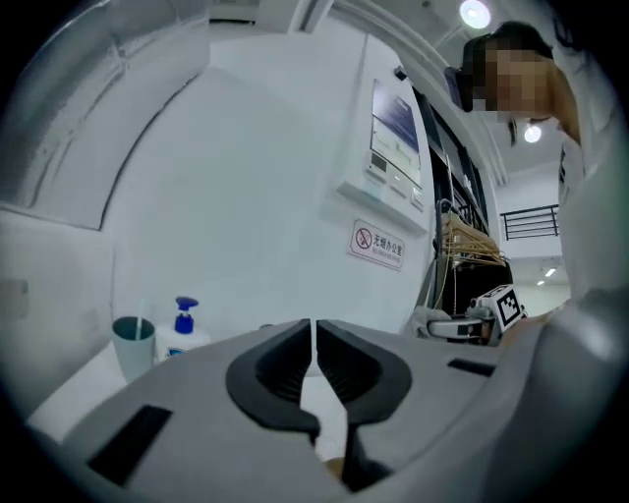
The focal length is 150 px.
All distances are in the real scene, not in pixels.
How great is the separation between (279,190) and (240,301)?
0.286 metres

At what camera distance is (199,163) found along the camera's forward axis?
10.98 inches

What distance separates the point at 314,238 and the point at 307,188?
0.140 m

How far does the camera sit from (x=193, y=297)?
0.881ft

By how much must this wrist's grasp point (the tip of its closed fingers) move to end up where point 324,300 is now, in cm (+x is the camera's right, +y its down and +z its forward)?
(2.3, 8.6, 28.1)

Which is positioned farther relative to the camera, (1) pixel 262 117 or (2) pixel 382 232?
(2) pixel 382 232

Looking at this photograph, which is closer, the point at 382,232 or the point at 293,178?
the point at 293,178

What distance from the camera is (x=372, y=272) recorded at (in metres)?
0.458

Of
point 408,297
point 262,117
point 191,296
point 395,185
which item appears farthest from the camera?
point 408,297

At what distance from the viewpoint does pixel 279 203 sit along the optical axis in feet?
1.175

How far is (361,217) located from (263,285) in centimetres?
34.6

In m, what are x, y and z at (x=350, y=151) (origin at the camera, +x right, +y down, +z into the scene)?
(0.113, -0.297, 0.399)

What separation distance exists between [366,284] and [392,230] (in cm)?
22.6

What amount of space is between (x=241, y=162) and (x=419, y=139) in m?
0.884

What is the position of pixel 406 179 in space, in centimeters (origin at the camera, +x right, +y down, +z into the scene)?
(35.8, -26.9, 48.7)

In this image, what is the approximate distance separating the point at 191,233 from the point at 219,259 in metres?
0.089

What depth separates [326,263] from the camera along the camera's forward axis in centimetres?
40.0

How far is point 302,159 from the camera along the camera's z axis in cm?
38.7

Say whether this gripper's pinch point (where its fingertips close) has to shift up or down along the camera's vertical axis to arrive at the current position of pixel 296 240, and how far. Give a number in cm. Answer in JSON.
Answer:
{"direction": "up", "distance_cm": 7.6}

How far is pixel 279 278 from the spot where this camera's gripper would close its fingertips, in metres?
0.256

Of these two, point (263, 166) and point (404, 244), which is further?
point (404, 244)

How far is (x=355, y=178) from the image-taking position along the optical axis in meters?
0.395

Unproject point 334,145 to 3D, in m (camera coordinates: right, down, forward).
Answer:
(0.070, -0.341, 0.431)

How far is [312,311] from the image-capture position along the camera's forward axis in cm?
37.5

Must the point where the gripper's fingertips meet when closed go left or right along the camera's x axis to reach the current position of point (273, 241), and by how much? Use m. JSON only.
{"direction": "left", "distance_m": 0.103}

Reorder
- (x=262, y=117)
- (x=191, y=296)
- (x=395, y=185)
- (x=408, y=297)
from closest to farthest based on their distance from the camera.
(x=191, y=296)
(x=262, y=117)
(x=395, y=185)
(x=408, y=297)

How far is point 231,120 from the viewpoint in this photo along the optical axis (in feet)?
1.006
